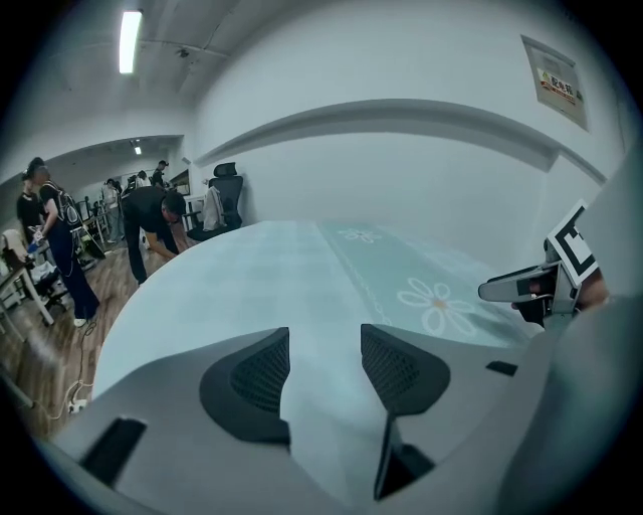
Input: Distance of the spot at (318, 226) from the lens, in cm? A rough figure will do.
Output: 59
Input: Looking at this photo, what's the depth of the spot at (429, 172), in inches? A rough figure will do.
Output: 30
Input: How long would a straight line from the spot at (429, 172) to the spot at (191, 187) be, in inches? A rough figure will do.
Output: 167
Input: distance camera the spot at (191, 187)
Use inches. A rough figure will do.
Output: 103
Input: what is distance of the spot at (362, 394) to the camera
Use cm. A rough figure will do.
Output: 11
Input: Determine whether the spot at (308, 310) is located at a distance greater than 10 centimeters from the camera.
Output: yes
